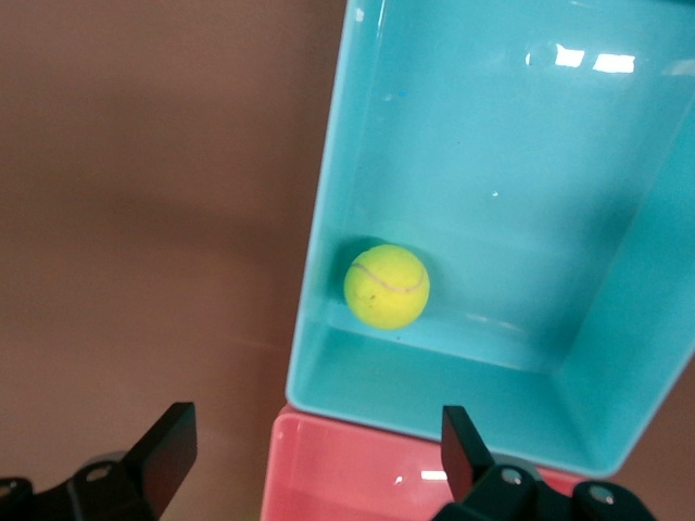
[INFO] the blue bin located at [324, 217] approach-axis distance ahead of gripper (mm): 101
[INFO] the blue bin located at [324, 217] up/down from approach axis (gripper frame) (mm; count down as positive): -76
